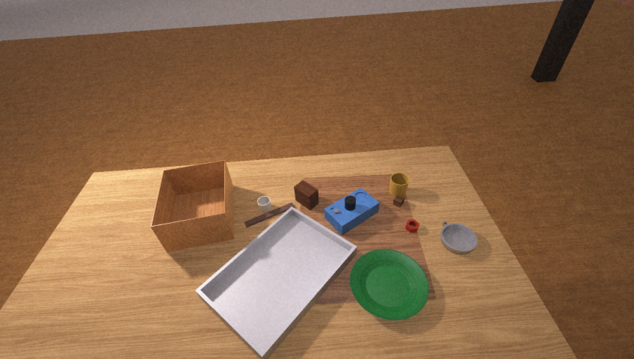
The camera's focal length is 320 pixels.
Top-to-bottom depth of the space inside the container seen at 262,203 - 2.7 centimetres
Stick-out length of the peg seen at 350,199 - 3.0 centimetres
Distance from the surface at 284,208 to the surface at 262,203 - 7.3 centimetres
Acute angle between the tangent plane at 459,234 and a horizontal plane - 1°
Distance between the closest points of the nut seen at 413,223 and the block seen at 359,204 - 8.8 centimetres
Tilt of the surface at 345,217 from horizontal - 0°
